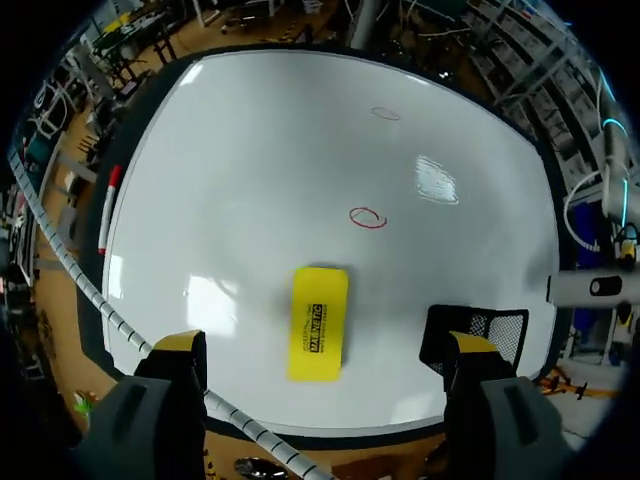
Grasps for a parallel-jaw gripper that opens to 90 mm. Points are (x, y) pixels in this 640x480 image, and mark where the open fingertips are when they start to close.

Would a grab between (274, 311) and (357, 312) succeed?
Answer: Yes

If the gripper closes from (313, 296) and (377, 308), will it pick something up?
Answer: No

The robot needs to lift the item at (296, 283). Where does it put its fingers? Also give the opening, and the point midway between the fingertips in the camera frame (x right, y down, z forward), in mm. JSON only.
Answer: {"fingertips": [[279, 321], [351, 325]], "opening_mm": 71, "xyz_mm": [-9, 77, 195]}

